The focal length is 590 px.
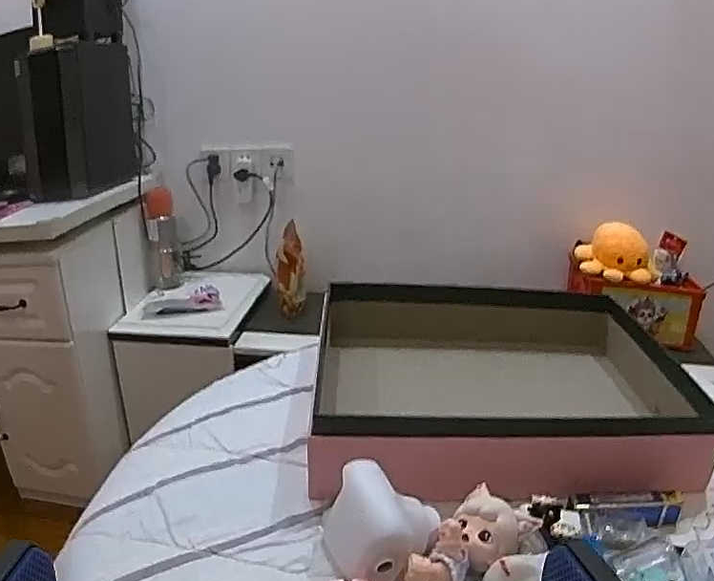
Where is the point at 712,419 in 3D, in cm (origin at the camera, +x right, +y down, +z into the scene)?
(24.3, 7.7, 33.8)

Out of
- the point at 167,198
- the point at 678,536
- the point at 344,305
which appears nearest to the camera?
the point at 678,536

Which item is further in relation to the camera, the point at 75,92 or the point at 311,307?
the point at 311,307

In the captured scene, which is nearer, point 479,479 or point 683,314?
point 479,479

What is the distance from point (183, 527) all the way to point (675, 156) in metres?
1.55

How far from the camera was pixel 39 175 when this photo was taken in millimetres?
1207

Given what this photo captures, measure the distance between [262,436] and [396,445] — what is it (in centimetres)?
11.7

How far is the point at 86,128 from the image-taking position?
1.23 meters

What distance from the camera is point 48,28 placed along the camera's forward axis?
1.14 m

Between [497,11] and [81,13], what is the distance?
990 mm

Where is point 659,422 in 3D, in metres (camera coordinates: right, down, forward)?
(0.197, 0.078, 0.337)

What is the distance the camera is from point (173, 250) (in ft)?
4.88

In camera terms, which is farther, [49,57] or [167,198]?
[167,198]

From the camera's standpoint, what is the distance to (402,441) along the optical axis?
1.103ft

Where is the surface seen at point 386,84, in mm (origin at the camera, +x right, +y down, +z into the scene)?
(81, -521, 1426)

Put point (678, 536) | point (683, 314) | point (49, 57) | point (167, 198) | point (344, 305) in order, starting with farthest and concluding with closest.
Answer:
1. point (167, 198)
2. point (683, 314)
3. point (49, 57)
4. point (344, 305)
5. point (678, 536)

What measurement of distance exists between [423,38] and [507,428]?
49.94 inches

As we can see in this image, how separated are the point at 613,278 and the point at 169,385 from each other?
3.509ft

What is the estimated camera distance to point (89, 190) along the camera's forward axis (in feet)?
4.12

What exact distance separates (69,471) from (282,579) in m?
1.20

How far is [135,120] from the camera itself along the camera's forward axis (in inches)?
58.27

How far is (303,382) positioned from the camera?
48.8 centimetres

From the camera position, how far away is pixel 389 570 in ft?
0.89
